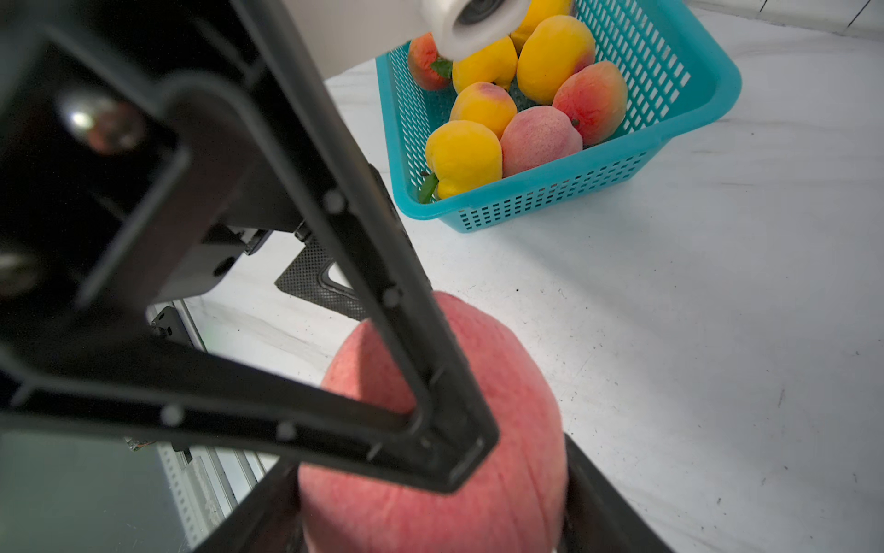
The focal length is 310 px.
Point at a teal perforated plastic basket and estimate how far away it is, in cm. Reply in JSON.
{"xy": [679, 72], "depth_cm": 24.8}
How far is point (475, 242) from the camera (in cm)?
35.1
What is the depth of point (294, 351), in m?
0.38
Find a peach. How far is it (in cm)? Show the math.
Pixel: (590, 98)
Opposite edges: (575, 74), (617, 127)
Apparent span = √((617 − 575)² + (127 − 74)²) = 68 px
Real span ≈ 6.2 cm
Depth = focal length × real span / apparent span = 310 × 6.2 / 68 = 28.3 cm
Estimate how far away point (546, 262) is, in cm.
31.7
